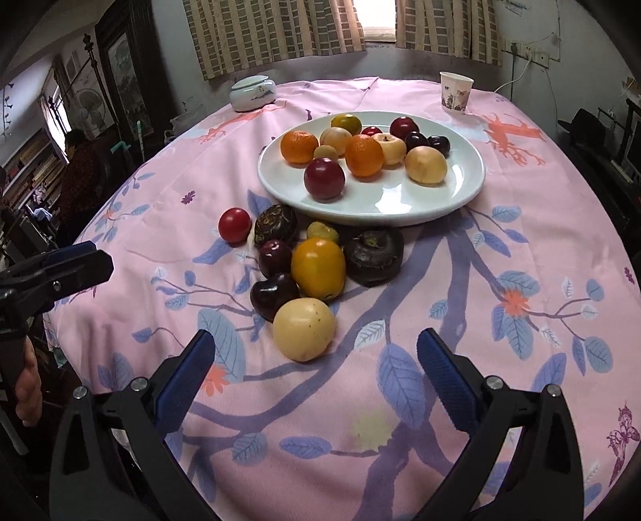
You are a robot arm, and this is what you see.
Question: hey which is further back, the lidded ceramic jar or the surface at (201, 90)
Tell me briefly. Don't guess: give "absent" if it isn't shown.
Answer: The farther one is the surface at (201, 90).

Question: Find a yellow-orange fruit. Give the pixel, then the depth in inches. Don't guess: give "absent" if it isn't shown.
Answer: (318, 267), 6.3 inches

Question: What's the length of the vector from the pale yellow fruit at (304, 329) to the surface at (212, 84) in inches? Tell me briefly. Don't guess: give "absent" if it isn't shown.
Answer: My estimate is 65.0 inches.

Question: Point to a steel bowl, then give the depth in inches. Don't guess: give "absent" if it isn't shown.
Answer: absent

